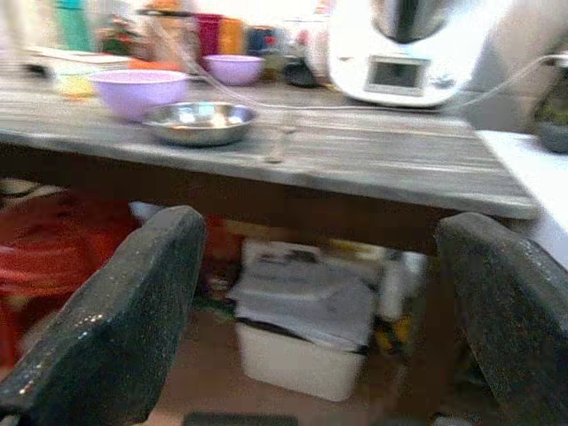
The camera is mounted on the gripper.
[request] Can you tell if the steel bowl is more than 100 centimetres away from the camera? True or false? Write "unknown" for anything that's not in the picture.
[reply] false
